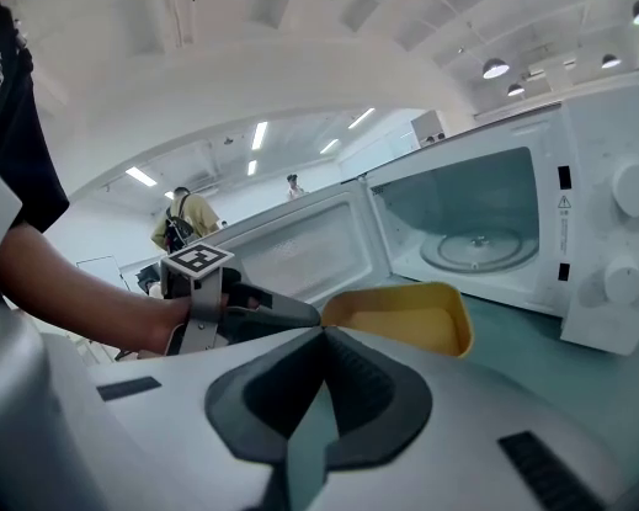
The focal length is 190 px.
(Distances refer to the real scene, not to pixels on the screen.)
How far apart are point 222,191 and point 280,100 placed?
4.036 metres

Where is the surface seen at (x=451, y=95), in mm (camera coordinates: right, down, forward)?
(3317, -3935, 3025)

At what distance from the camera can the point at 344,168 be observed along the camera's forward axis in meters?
6.004

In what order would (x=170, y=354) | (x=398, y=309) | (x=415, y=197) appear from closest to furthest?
(x=170, y=354), (x=398, y=309), (x=415, y=197)

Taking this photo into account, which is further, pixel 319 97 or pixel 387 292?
pixel 319 97

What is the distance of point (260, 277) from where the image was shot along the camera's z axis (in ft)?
1.164

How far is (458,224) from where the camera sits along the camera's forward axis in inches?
16.22

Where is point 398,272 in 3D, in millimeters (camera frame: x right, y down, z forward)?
(178, 41, 403)

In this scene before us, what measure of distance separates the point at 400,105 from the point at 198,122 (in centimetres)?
317.4

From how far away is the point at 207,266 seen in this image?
184 mm

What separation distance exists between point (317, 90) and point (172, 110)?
1757mm

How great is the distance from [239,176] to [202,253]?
19.243 feet

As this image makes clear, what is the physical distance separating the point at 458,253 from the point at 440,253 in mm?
39

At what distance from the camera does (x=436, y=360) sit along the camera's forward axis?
0.220 ft

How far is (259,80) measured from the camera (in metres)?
1.585

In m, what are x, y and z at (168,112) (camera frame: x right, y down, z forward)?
(-1.599, -1.431, 1.282)

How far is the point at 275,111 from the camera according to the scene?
1748 millimetres

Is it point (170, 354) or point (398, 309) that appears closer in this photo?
point (170, 354)

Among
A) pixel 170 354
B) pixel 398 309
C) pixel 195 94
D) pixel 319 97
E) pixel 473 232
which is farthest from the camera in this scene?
pixel 319 97

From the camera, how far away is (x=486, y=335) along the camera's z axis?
194 millimetres

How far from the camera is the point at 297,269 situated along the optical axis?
37.2 centimetres

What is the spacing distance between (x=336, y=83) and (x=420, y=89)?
2.157m

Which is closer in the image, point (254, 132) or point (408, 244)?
point (408, 244)
